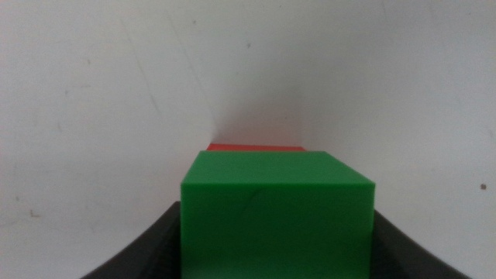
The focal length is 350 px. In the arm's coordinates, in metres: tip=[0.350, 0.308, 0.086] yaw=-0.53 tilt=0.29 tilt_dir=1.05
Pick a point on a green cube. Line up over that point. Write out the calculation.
Green cube: at (276, 213)
Going straight down, the gripper lands at: (267, 232)
Offset right in the image ≈ 0.002 m
Offset up in the image ≈ 0.013 m
Image right, in the arm's axes = (cos(yaw), sin(yaw)) = (cos(-0.53), sin(-0.53)) = (0.863, -0.506)
Image up, in the arm's axes = (-sin(yaw), cos(yaw)) = (0.506, 0.863)
Move = offset right * image right + offset up * image up = 0.002 * (0.863, -0.506) + 0.013 * (0.506, 0.863) = (0.008, 0.010) m
New position = tip + move = (0.350, 0.308) + (0.008, 0.010) = (0.358, 0.318) m
Length of the move = sqrt(0.008^2 + 0.010^2) = 0.013 m
Lined up already (within 0.02 m)? 0.013 < 0.02, so yes
